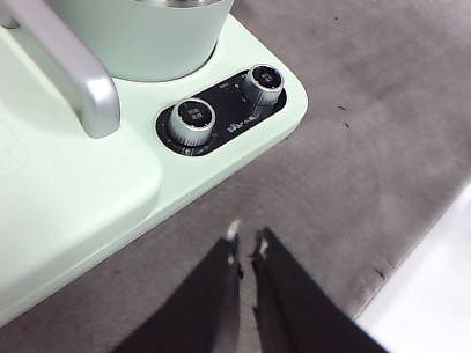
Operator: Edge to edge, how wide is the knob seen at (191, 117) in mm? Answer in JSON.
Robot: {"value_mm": 32}
